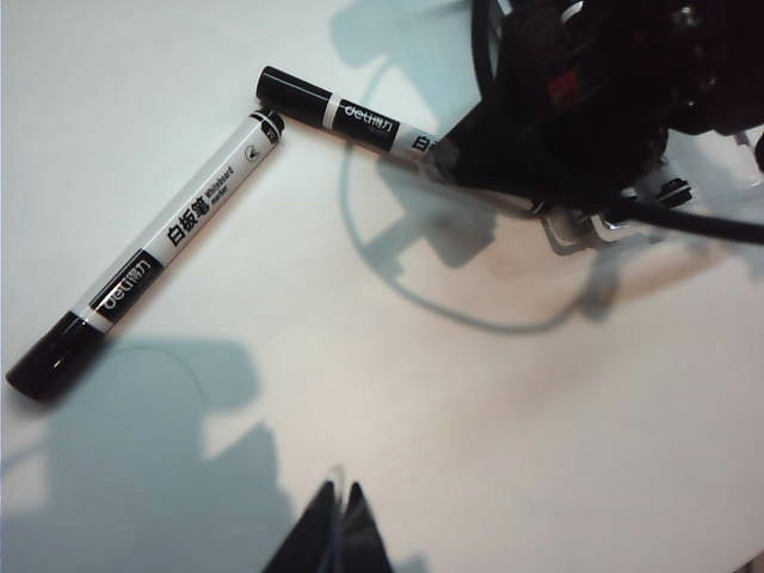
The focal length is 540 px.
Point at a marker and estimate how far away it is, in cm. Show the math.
Location: (51, 364)
Edge pixels: (24, 393), (281, 120)
Size in pixels = sqrt((281 - 24)^2 + (393 - 120)^2) = 375 px
Real size ≈ 14.3 cm
Distance = focal length * real size / size in pixels = 540 * 14.3 / 375 = 20.6 cm
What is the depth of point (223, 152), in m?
0.225
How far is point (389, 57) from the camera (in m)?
0.266
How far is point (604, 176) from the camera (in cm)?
16.6
